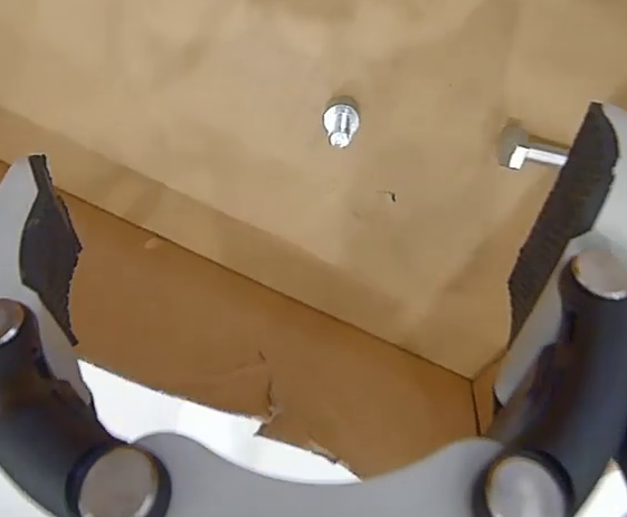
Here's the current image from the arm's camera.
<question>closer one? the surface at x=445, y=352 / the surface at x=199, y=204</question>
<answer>The surface at x=199, y=204.</answer>
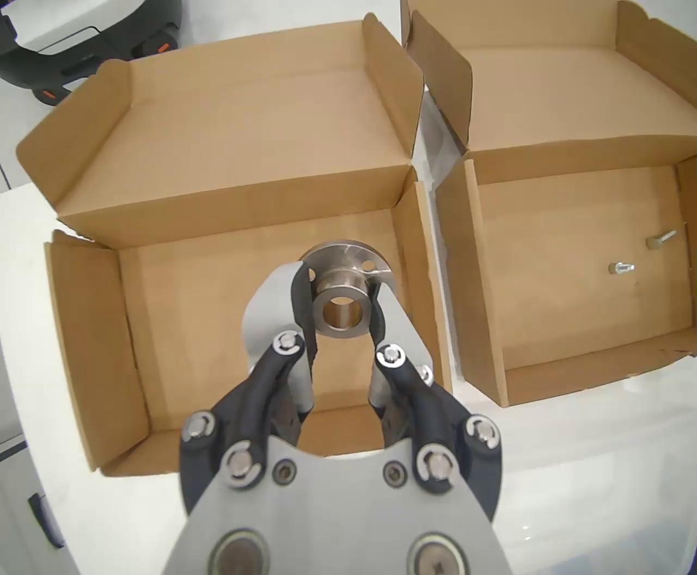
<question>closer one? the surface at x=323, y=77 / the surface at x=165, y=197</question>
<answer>The surface at x=165, y=197.</answer>
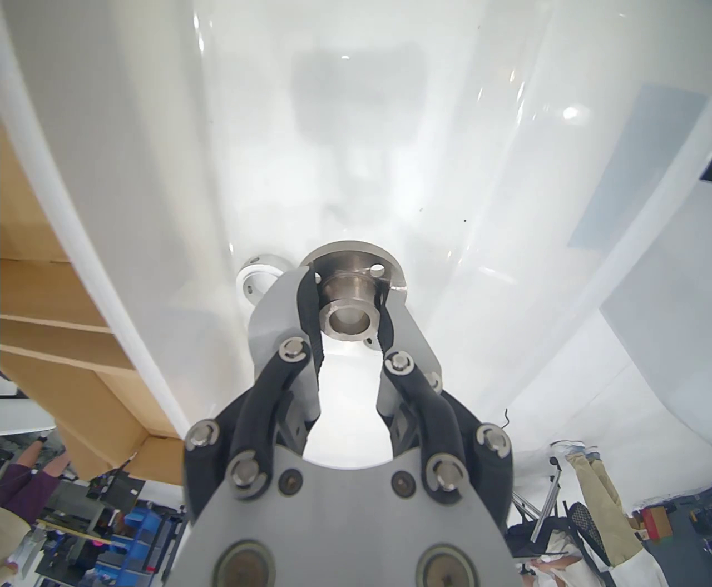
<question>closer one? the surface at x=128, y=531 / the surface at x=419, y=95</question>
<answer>The surface at x=419, y=95.</answer>
